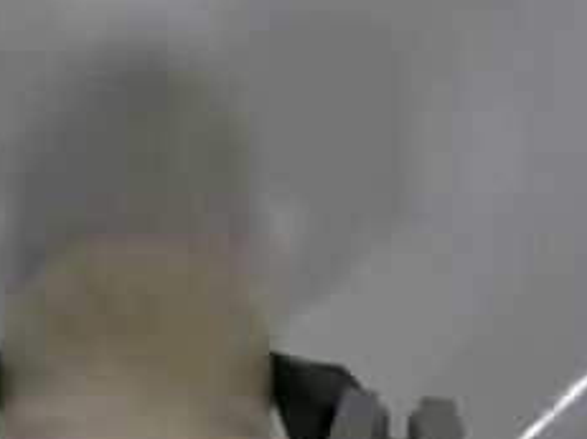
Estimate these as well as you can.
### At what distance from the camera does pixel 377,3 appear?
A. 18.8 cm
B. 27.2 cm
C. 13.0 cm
B

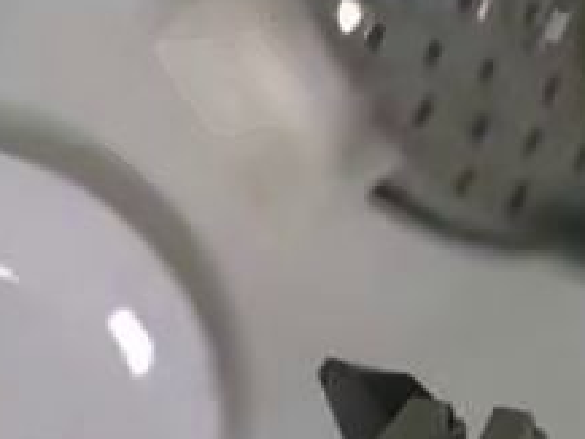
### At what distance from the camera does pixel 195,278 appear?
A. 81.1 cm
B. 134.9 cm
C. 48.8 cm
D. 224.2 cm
C

